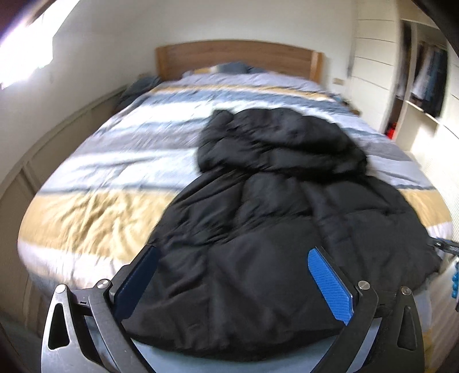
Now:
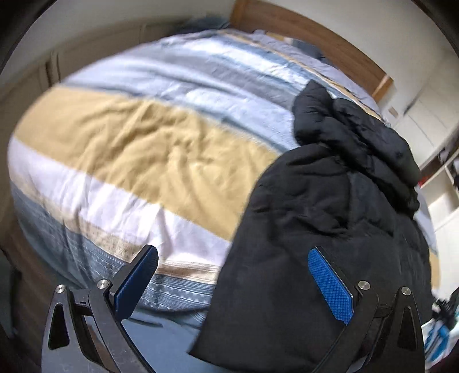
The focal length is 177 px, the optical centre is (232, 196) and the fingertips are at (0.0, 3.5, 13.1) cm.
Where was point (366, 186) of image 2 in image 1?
[261, 183]
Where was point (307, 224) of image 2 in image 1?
[184, 243]
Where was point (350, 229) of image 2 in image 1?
[233, 231]
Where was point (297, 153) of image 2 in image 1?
[185, 189]
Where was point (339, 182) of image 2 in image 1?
[224, 195]
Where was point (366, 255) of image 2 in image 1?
[248, 250]
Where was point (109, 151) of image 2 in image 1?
[80, 234]
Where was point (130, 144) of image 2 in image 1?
[91, 226]
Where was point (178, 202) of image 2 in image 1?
[119, 253]
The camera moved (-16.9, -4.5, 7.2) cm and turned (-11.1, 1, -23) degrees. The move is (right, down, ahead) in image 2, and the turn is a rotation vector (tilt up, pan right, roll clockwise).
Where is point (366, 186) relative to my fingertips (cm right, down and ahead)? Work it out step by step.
Match in image 1: (261, 183)
Lens distortion: too large to triangulate
Depth: about 24.3 cm
Right of the camera: about 23.2 cm
Down from the camera: about -1.9 cm
From the fingertips = (right, down, depth) - fingertips = (23.2, -1.9, 24.3) - (0.0, 3.5, 13.1) = (23.2, -5.4, 11.2) cm
Would closing now pinch that exact spot? no
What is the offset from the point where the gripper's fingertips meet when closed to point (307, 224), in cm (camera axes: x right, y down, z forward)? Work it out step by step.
Match in image 1: (184, 243)
Lens distortion: small
With the camera's turn undone = (184, 243) rotated by (11.1, -1, 23) degrees = (174, 186)
Shift in x = 174 - 307 = -133 px
Pixels from centre = 174 - 232 = -58 px
Depth = (focal length * move right - pixels from centre * move ahead) / shift = (177 * (-16.9) - (-58) * 7.2) / (-133) = (-2991.3 - (-417.6)) / (-133) = -2573.7 / (-133) = 19.4 cm
Right of the camera: about 8.8 cm
Down from the camera: about 3.3 cm
From the fingertips = (right, down, depth) - fingertips = (8.8, 3.3, 19.4) - (0.0, 3.5, 13.1) = (8.8, -0.2, 6.3) cm
Would closing now pinch that exact spot? no
